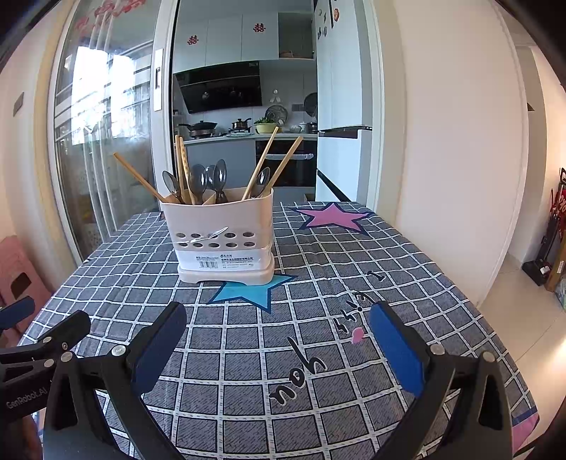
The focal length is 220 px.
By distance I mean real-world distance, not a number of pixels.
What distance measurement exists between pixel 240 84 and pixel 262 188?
230.8cm

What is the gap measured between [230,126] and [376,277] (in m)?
2.41

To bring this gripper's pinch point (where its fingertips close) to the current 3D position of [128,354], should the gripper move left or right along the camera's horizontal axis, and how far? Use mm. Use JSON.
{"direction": "left", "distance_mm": 56}

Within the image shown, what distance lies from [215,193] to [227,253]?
98 mm

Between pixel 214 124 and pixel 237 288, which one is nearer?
pixel 237 288

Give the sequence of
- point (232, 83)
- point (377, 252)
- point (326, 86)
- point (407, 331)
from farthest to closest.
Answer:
point (232, 83)
point (326, 86)
point (377, 252)
point (407, 331)

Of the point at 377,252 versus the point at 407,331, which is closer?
the point at 407,331

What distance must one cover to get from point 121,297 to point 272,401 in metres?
0.28

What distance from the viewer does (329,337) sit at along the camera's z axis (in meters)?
0.23

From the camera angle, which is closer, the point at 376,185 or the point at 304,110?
the point at 376,185

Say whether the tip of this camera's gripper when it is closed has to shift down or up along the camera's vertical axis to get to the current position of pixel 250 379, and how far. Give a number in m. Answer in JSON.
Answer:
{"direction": "down", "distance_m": 0.100}

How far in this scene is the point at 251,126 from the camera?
206.2 cm

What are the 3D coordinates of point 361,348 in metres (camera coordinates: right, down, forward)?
(0.095, 0.120, 0.211)

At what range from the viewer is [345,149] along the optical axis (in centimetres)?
80.6

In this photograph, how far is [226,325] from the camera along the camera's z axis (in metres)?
0.25

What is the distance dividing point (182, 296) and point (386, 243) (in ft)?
1.32

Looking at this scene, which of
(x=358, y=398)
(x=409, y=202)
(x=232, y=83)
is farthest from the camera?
(x=232, y=83)

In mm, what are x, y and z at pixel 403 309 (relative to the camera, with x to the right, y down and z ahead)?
(175, 94, 255)

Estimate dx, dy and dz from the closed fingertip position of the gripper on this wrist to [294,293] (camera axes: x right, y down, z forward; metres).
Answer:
(0.023, 0.037, 0.174)

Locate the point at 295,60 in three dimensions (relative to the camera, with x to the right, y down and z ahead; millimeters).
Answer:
(182, -1830, 1623)

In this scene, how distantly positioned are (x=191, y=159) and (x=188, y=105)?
82.1cm

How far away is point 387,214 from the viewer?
1.916 feet

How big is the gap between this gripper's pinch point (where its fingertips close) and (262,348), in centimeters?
12.2

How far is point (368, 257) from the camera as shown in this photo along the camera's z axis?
38.2 cm

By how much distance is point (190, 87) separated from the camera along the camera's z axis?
6.076 feet

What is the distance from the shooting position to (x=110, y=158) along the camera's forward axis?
0.59 metres

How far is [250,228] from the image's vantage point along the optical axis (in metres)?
0.28
